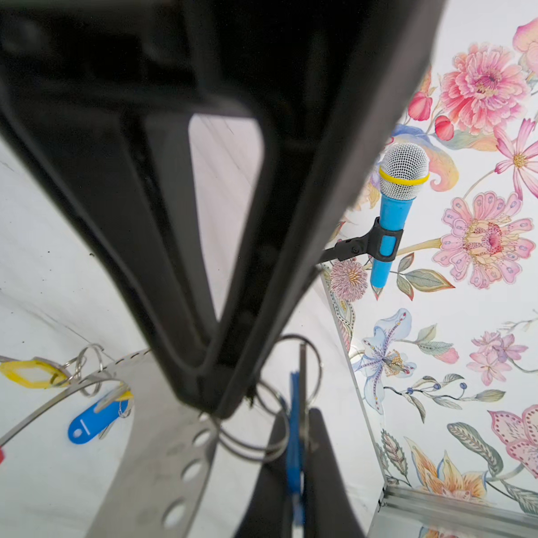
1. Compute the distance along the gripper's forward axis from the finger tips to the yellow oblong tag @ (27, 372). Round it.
About 11 cm.
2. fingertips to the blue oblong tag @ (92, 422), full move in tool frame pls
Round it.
17 cm left, 15 cm down and 11 cm forward.
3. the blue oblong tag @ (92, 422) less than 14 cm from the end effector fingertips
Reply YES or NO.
NO
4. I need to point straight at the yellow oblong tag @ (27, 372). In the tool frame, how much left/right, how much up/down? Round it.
21 cm left and 10 cm down.
